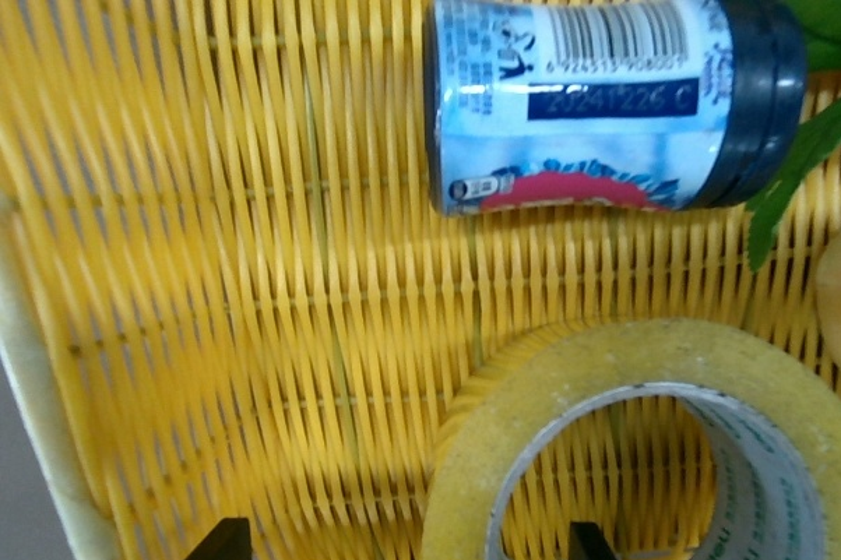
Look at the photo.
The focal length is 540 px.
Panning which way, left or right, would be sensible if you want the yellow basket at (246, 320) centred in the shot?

left

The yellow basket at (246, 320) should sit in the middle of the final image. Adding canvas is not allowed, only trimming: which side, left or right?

right

